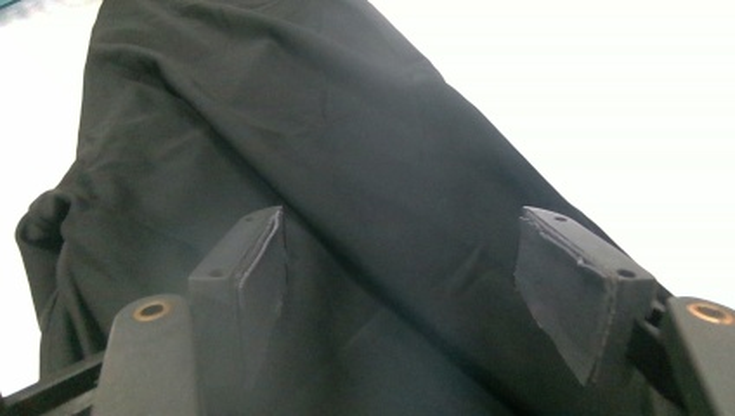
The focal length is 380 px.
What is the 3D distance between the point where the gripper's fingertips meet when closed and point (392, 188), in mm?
54

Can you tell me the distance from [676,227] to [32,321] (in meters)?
0.23

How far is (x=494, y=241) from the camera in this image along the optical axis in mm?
137

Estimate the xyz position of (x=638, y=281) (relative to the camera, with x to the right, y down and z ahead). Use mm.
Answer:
(48, 13, 65)

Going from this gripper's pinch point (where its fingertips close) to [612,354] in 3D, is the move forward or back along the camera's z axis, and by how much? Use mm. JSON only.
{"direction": "back", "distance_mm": 43}

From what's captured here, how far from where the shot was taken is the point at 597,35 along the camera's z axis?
0.695ft

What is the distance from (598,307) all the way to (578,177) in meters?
0.10

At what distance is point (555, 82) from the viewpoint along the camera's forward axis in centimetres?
19.3

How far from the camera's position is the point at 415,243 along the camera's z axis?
0.14 metres

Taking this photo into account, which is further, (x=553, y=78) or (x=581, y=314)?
(x=553, y=78)

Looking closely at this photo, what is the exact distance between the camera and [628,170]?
15.5 cm

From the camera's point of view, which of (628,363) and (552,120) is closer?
(628,363)

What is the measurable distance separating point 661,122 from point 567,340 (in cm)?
14.4

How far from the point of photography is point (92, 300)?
13.3 centimetres

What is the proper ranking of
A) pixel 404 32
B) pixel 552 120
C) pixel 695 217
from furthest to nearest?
1. pixel 404 32
2. pixel 552 120
3. pixel 695 217

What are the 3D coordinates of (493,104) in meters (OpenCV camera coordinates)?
(0.063, -0.051, 0.188)

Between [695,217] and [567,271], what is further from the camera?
[695,217]

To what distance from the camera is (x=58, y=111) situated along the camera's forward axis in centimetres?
22.0

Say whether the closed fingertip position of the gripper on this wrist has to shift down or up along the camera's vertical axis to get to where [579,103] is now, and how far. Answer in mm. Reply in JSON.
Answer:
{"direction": "up", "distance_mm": 57}

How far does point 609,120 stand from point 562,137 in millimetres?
25

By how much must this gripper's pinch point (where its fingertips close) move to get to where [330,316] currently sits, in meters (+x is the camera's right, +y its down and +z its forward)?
(-0.021, 0.030, 0.016)

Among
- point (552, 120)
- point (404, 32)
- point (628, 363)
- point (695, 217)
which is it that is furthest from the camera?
point (404, 32)

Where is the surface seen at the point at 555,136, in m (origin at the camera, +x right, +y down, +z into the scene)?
(0.086, -0.033, 0.171)

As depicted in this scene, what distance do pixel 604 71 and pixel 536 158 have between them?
0.245 ft

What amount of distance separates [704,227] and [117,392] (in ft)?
0.58

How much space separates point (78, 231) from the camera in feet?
0.52

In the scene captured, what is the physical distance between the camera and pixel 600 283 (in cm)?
6.9
